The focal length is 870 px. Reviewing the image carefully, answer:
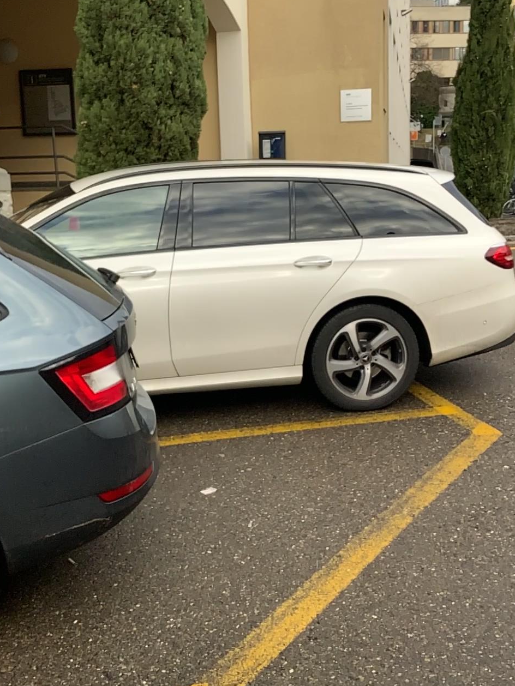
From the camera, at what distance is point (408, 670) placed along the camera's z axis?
2.68 metres

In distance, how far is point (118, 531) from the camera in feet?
12.0

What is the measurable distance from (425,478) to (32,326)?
6.98 feet

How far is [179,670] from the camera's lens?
107 inches

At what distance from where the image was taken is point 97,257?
477 centimetres

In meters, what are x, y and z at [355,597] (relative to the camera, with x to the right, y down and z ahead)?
(0.35, 0.89, 3.12)

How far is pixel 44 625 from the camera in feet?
9.78

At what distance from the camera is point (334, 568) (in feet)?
10.9

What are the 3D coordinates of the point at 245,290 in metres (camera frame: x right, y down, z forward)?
(-0.07, -0.29, 4.89)

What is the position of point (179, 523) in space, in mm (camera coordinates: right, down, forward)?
(-329, 763, 3747)

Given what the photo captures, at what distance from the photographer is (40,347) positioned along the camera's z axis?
9.04 feet

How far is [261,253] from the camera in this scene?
4.96 m

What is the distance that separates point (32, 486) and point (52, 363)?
0.39 meters

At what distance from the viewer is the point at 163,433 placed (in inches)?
188
